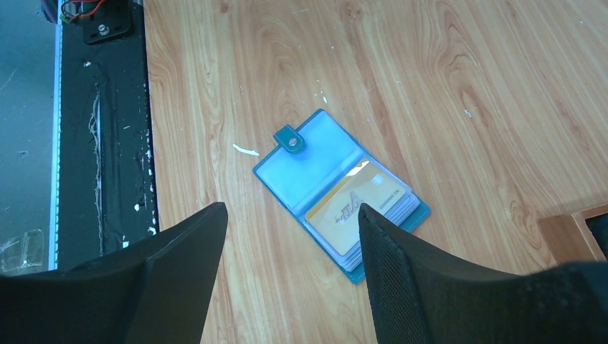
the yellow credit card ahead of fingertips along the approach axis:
10 cm
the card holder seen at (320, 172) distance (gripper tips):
17 cm
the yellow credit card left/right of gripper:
right
